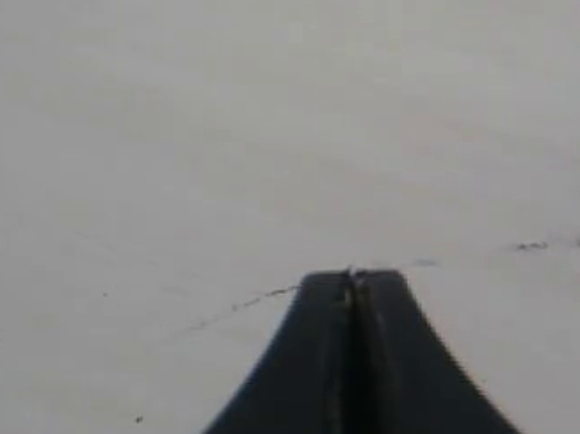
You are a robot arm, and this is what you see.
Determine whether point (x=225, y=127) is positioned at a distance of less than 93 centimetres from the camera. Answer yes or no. yes
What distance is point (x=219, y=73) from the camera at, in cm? 45.0 centimetres
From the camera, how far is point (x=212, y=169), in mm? 396 millimetres
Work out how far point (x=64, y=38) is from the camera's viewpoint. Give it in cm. 45.7 centimetres
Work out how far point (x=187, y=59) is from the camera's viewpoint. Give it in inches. 17.9 inches
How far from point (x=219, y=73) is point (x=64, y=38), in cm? 8.3 centimetres
